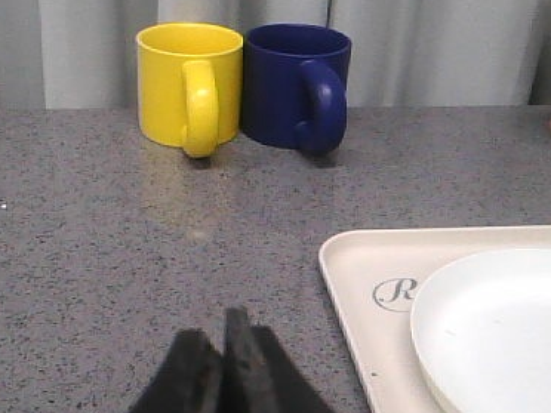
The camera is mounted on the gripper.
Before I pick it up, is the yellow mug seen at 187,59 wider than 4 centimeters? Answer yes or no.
yes
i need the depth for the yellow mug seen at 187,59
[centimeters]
It's roughly 56 centimeters from the lens.
